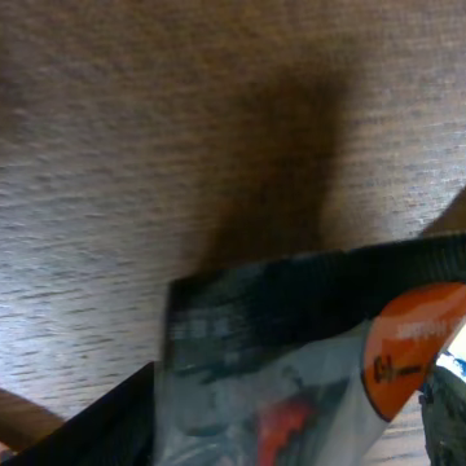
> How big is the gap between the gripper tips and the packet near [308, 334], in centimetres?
4.5 centimetres.
